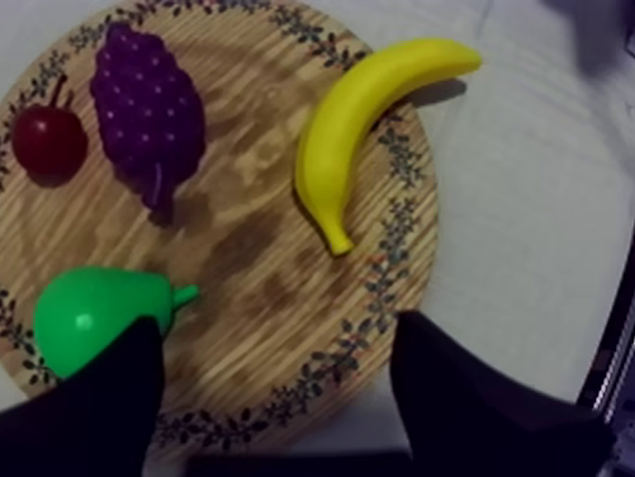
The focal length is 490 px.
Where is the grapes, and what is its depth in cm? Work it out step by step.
Pixel: (148, 103)
Opposite edges: (100, 132), (203, 109)
Size in the image = √((203 − 100)² + (132 − 109)²) = 106 px
Physical size ≈ 6.6 cm
Depth = focal length × physical size ÷ size in the image = 490 × 6.6 ÷ 106 = 30.5 cm
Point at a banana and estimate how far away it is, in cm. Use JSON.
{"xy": [352, 128], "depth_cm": 28.4}
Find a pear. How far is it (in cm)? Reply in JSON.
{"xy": [91, 317], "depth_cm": 24.7}
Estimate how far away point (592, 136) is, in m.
0.304
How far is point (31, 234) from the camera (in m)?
0.319
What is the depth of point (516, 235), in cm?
29.5
